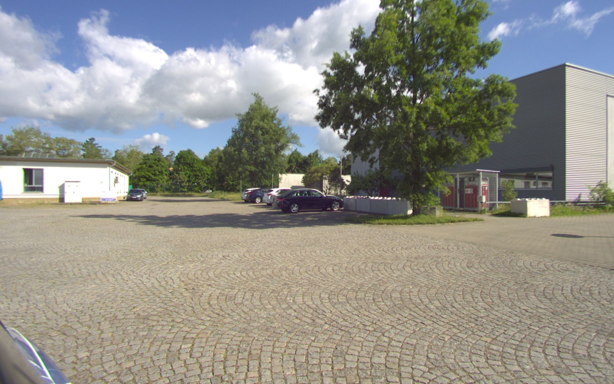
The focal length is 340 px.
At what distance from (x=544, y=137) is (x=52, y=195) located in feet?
135

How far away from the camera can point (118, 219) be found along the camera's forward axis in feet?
58.3

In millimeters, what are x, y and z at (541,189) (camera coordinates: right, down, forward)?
(15005, -142, 21777)

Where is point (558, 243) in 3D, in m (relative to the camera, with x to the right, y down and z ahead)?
(6.14, 1.22, 8.33)

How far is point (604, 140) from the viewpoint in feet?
72.4

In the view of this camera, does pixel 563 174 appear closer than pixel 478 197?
No

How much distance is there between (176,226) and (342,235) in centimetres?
738

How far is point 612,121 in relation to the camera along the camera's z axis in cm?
2248

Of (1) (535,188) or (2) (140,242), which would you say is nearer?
(2) (140,242)

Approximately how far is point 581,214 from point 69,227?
2258cm

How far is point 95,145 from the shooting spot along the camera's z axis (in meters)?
76.9

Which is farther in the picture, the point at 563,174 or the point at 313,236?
the point at 563,174

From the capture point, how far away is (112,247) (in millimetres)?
7986

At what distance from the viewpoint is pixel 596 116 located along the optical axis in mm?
21536

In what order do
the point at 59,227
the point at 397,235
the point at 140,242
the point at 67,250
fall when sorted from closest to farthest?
1. the point at 67,250
2. the point at 140,242
3. the point at 397,235
4. the point at 59,227

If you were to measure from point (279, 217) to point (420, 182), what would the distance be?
7.33 m

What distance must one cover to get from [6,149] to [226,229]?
7925cm

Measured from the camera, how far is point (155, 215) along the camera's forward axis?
71.5 ft

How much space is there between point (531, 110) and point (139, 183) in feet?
256

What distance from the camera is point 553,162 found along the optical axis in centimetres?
2110

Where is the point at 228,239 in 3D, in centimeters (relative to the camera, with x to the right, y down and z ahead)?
(-219, 128, 950)

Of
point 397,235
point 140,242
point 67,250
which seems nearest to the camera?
point 67,250

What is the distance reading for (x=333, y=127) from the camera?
14.8 meters
